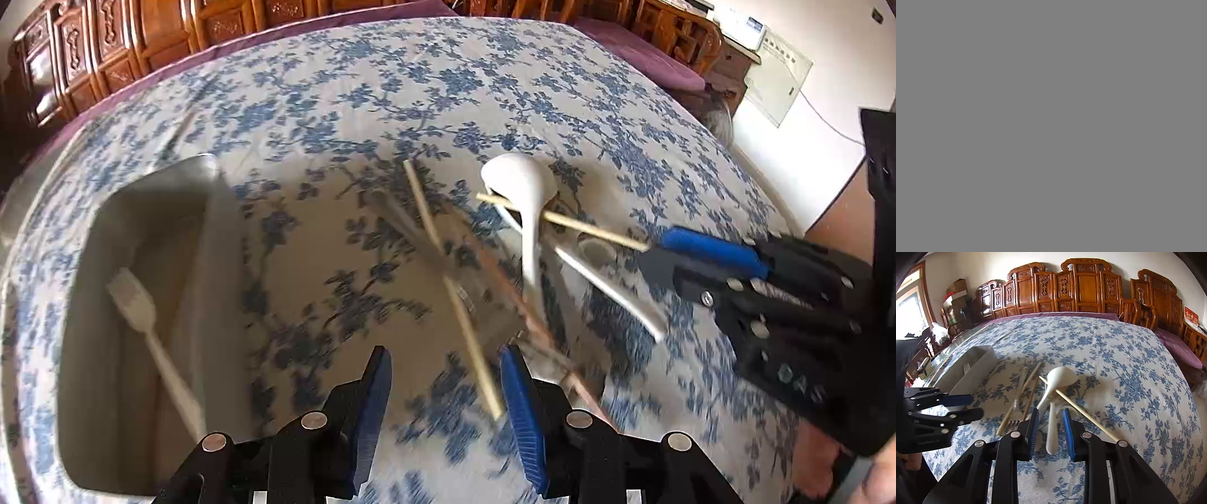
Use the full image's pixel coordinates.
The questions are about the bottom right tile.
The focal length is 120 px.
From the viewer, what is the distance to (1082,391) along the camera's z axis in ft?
0.707

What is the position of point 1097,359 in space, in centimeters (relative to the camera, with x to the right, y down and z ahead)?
(11.4, -5.7, 27.6)

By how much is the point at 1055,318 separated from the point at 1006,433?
57.3 centimetres

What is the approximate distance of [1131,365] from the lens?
24.6cm

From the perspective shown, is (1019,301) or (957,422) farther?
(1019,301)

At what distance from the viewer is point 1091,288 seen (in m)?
0.849

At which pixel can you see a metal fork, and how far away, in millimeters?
(1014, 407), 209 millimeters

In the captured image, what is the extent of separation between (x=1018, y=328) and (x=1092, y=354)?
0.389m

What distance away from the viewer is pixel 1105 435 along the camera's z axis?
15.3 cm

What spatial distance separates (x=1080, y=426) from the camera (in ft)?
0.311

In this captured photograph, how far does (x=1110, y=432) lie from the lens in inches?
6.08

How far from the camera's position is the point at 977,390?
0.254 metres

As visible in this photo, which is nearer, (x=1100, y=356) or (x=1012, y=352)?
(x=1100, y=356)

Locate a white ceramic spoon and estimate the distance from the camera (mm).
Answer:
(1060, 376), 209 mm

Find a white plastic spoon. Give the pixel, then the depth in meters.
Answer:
(1052, 426), 0.152 meters

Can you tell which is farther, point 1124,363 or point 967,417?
point 1124,363

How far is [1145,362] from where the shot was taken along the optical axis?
0.250m

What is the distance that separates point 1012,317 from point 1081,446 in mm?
1494

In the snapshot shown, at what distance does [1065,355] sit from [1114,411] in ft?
0.610

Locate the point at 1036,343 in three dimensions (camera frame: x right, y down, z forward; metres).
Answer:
(-0.048, -0.130, 0.372)
